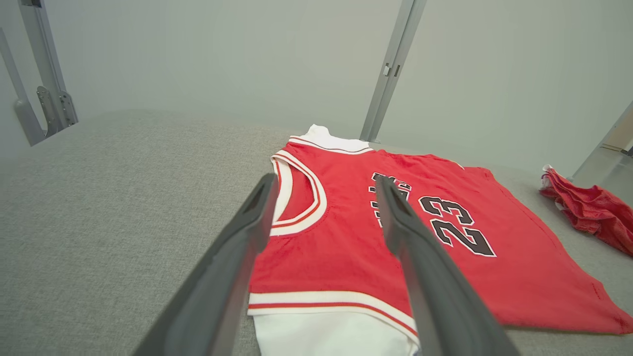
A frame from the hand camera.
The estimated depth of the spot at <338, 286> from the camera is 20.6 centimetres.
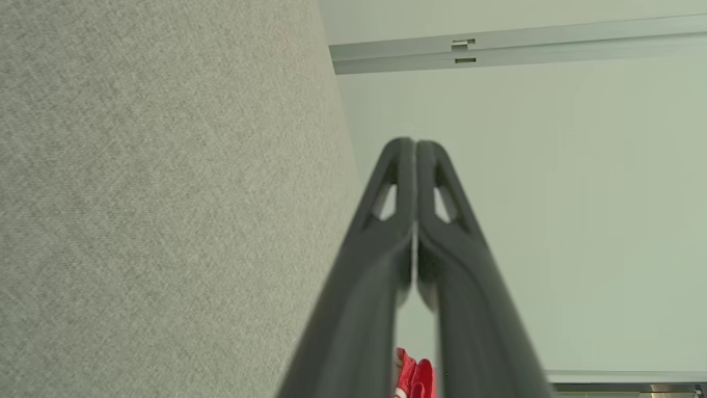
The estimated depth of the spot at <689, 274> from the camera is 96.9 centimetres.
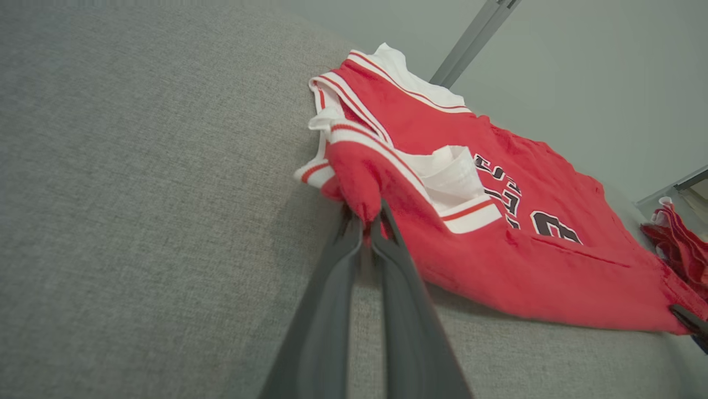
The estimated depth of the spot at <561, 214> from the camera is 26.2 centimetres.
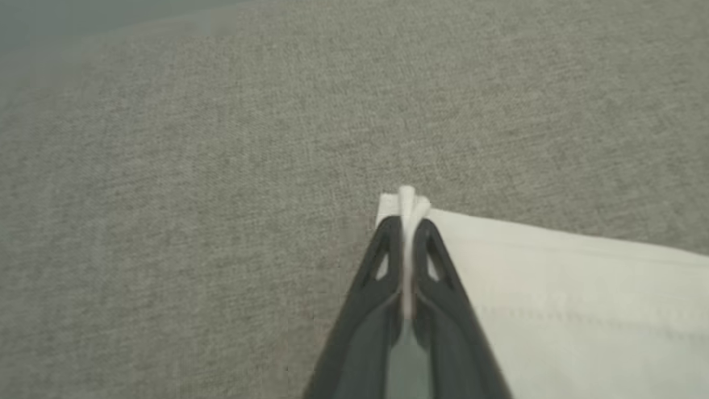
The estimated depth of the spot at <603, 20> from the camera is 11.7 centimetres.
